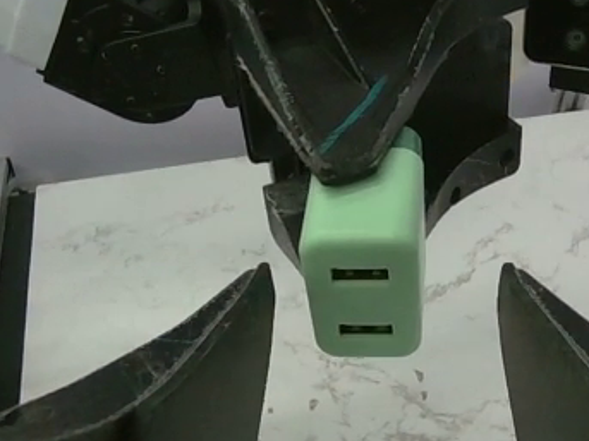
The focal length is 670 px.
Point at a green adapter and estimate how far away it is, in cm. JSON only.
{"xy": [361, 244], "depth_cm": 13.9}
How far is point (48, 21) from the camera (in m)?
0.28
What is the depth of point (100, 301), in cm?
60.0
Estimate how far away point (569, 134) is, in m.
0.88
